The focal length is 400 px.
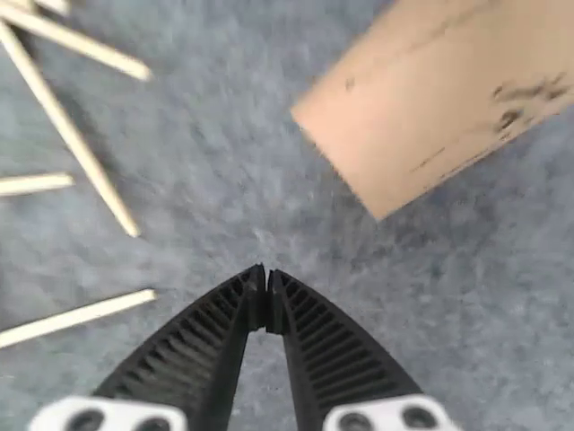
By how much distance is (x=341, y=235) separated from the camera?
174 mm

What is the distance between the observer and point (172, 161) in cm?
16.8

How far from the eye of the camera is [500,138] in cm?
12.7

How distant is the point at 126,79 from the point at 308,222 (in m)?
0.10

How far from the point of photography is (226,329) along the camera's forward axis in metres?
0.10

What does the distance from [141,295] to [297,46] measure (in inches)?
4.81

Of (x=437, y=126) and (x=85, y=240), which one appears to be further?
(x=85, y=240)

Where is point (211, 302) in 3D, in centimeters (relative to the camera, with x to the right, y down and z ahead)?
(-2.3, 2.3, 10.9)

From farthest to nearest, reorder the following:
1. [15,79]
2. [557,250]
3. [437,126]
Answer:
[557,250] → [15,79] → [437,126]

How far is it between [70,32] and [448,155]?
14.6 cm

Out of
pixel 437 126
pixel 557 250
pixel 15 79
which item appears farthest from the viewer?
pixel 557 250

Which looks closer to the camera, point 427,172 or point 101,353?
point 427,172

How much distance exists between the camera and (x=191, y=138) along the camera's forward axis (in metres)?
0.17

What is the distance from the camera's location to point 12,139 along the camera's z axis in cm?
16.2

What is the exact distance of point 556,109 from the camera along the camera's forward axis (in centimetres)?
12.8

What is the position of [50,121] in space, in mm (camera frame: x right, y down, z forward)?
(-99, -38, 163)

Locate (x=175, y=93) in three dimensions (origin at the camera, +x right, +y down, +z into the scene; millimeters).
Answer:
(-50, -50, 168)

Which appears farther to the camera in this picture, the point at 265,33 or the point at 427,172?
the point at 265,33

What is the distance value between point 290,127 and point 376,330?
9.5 cm

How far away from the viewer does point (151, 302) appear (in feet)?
0.55

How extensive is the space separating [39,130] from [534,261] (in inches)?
8.59

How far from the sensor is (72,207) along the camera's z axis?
16.4 centimetres

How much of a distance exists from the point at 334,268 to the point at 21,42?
0.16 meters
